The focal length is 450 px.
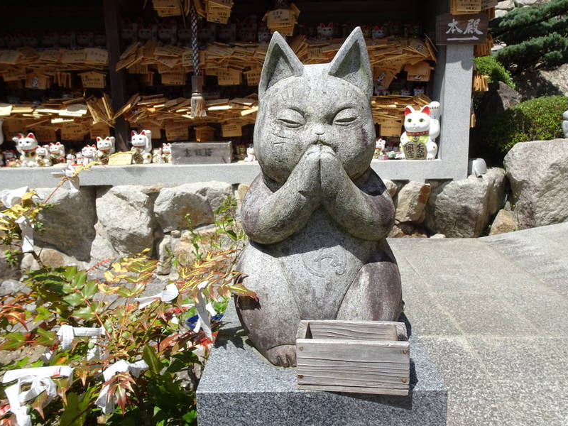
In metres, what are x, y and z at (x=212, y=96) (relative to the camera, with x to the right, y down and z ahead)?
(-1.07, -1.74, 6.73)

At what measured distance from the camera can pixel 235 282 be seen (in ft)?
7.46

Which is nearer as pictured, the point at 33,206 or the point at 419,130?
the point at 33,206

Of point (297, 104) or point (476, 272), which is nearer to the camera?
point (297, 104)

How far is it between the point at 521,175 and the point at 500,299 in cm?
277

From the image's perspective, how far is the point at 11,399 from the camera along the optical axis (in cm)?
149

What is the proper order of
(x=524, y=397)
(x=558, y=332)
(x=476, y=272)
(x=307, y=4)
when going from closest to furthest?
(x=524, y=397) → (x=558, y=332) → (x=476, y=272) → (x=307, y=4)

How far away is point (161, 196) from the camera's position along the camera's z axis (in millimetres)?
5447

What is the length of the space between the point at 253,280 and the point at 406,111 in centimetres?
453

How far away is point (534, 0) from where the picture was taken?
15.0 metres

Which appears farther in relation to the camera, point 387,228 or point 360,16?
point 360,16

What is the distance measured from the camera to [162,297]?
1.85 metres

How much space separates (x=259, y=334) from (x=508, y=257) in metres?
3.98

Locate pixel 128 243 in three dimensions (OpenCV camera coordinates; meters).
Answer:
(-1.89, 0.37, 5.47)

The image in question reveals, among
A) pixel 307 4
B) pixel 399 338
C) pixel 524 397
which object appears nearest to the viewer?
pixel 399 338

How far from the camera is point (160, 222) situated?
556cm

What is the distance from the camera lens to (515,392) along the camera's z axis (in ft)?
8.46

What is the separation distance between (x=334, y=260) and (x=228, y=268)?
6.36 ft

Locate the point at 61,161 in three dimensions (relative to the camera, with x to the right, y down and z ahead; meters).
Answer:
(-3.08, -0.71, 6.23)

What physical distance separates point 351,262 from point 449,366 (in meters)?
1.25

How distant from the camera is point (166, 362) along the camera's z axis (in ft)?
7.56

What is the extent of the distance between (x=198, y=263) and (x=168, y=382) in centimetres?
64

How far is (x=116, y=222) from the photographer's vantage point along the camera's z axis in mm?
5433
